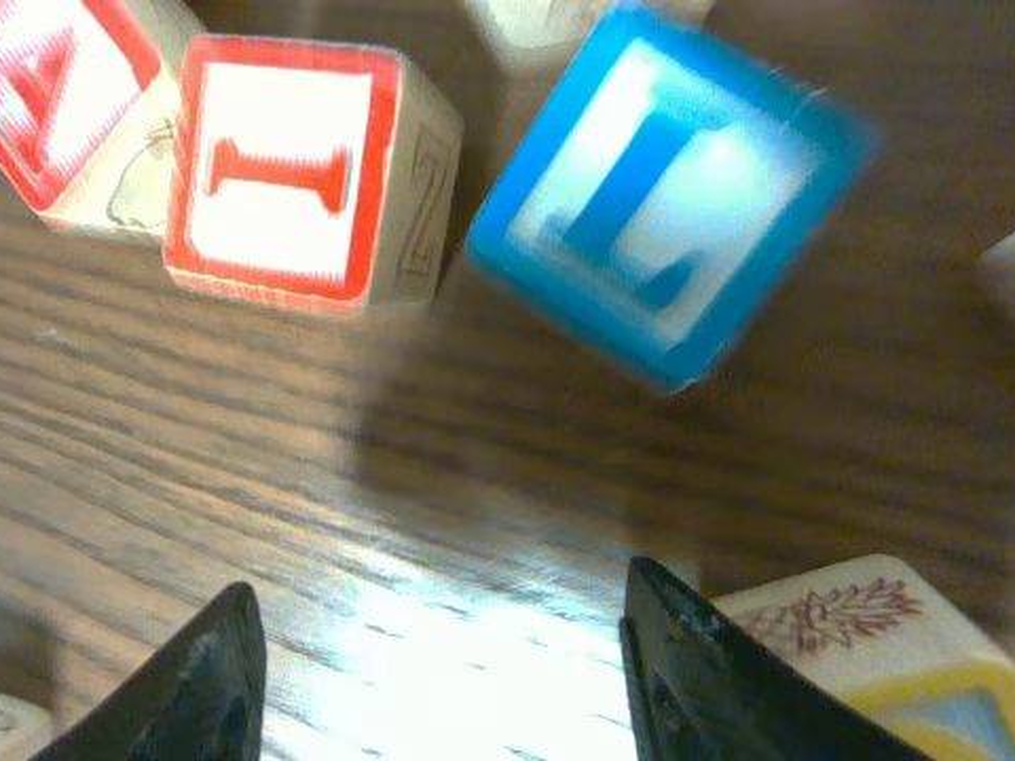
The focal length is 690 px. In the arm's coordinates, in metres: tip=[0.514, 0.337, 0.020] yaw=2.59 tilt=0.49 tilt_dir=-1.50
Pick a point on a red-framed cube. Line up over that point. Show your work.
Red-framed cube: pixel (60, 66)
Where the gripper would land: (457, 582)
Error right in the image ~ -0.047 m
Error up in the image ~ 0.077 m
Image right, in the arm's axes = (cos(yaw), sin(yaw)) = (cos(2.59), sin(2.59)) = (-0.852, 0.524)
Image up, in the arm's axes = (-sin(yaw), cos(yaw)) = (-0.524, -0.852)
Move = error right * image right + error up * image up = -0.047 * (-0.852, 0.524) + 0.077 * (-0.524, -0.852) = (0.000, -0.090) m
Goal = tip + move = (0.514, 0.337) + (0.000, -0.090) = (0.514, 0.247) m
Length of the move = sqrt(0.000**2 + (-0.090)**2) = 0.090 m
Lined up already (within 0.02 m)? 0.090 >= 0.02, so no
